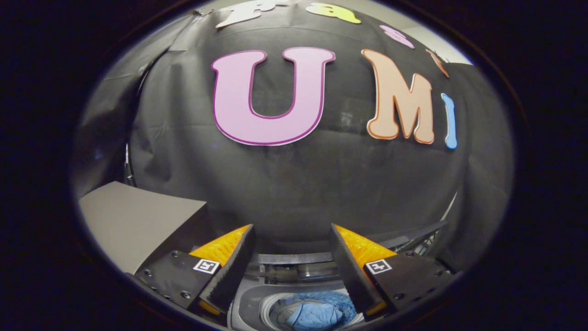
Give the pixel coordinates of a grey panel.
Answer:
(138, 220)

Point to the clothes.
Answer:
(317, 314)

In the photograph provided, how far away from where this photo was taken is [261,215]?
1.284 ft

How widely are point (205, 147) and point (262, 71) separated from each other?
0.842ft

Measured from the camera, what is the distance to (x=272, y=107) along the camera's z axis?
11.83 inches

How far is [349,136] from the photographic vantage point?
0.329m

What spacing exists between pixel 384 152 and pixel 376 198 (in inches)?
6.02

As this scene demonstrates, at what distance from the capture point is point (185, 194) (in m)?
0.360

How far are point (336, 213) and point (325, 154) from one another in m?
0.194

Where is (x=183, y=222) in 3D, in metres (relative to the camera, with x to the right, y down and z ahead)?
(-0.138, 0.070, 0.132)

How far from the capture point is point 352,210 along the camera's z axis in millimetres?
399

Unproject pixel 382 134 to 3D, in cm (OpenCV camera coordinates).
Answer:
(19.9, -9.9, 30.5)

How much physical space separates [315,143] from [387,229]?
17.20 inches

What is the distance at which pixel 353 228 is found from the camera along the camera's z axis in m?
0.420

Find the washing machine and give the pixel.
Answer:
(294,281)

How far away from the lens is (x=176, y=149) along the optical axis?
0.317m

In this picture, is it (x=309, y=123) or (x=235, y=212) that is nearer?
(x=309, y=123)

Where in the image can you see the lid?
[294, 258]

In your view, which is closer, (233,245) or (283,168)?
(233,245)

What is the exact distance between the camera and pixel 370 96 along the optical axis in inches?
11.38
